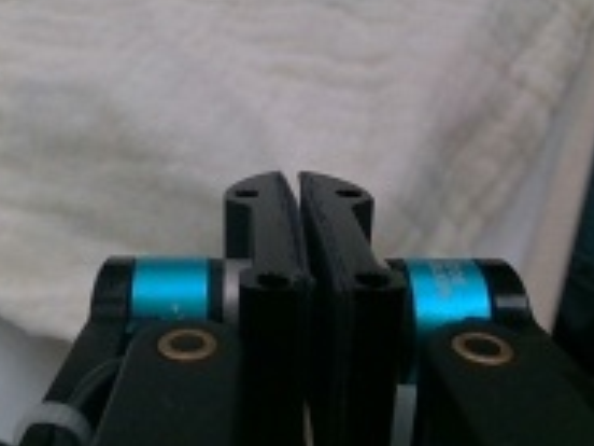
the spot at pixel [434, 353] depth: 7.4 centimeters.
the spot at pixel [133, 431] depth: 6.0 centimeters.
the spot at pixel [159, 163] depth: 15.4 centimeters.
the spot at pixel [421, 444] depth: 7.9 centimeters.
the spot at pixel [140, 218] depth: 14.7 centimeters.
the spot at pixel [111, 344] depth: 8.0 centimeters.
